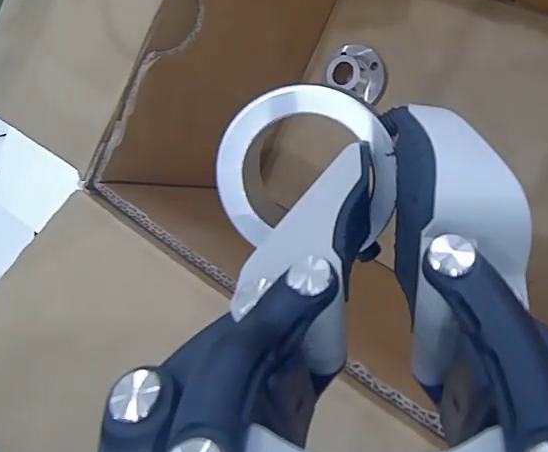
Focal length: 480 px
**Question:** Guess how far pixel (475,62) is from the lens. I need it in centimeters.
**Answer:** Approx. 31.8 centimeters

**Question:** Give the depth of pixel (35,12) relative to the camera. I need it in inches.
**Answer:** Approx. 13.1 inches

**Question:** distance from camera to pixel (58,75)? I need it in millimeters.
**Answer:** Approx. 324 millimeters

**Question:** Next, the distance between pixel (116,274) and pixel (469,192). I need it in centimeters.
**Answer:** Approx. 22.1 centimeters

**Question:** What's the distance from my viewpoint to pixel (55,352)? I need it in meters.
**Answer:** Approx. 0.275 meters

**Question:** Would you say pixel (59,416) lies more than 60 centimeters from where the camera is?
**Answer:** No

